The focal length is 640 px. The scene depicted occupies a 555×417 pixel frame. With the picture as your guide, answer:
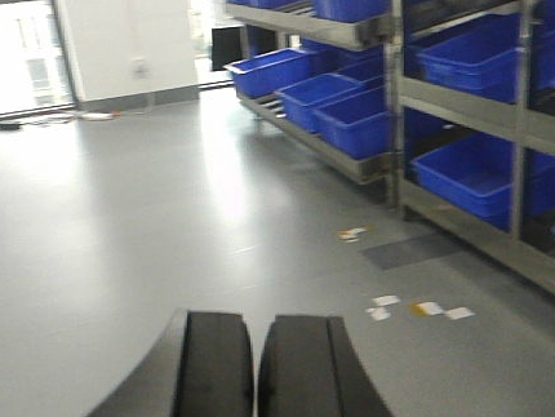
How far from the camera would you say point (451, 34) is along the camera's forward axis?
2472 millimetres

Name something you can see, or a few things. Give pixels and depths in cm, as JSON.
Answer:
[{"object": "grey floor", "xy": [100, 247], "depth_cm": 248.1}]

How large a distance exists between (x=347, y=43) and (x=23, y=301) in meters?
1.498

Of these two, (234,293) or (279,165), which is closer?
(234,293)

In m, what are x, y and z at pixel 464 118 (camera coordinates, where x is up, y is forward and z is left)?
(0.280, 2.025, -0.575)

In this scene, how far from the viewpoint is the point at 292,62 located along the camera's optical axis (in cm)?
380.5

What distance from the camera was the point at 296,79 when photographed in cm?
385.3

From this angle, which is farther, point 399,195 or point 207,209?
point 207,209

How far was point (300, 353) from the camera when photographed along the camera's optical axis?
4.00 inches

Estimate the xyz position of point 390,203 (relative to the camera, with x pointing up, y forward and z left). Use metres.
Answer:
(0.021, 2.618, -0.457)

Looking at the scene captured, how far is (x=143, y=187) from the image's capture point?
309.0 centimetres

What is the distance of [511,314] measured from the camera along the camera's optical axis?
1891 millimetres

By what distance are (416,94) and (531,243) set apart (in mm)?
661

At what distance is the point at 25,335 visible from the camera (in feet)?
6.283

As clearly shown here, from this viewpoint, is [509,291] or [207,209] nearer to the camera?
[509,291]

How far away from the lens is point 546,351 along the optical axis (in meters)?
1.718

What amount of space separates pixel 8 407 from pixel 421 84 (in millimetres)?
1611

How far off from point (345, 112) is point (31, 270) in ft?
4.832
